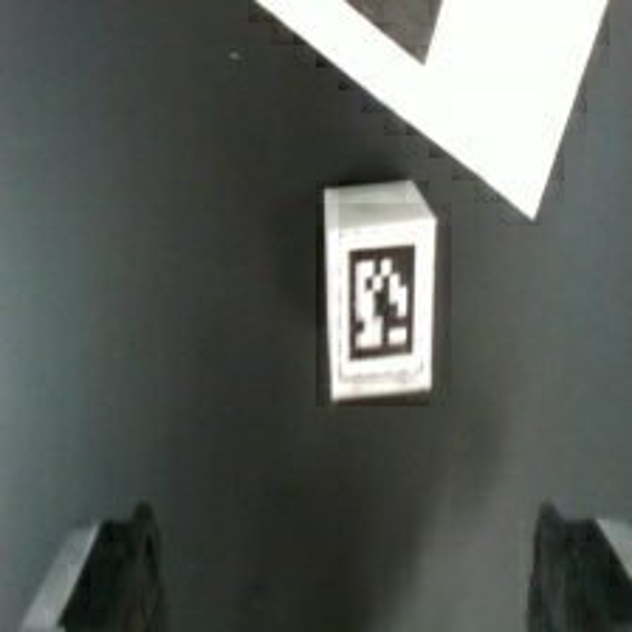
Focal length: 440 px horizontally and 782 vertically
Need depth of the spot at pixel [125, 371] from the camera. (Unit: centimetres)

16.6 centimetres

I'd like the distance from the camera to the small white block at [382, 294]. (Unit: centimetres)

13.2 centimetres

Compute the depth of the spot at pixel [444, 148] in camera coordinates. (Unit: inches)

6.1 inches

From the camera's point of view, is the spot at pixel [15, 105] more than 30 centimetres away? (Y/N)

N

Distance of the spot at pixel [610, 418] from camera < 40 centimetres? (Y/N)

Y

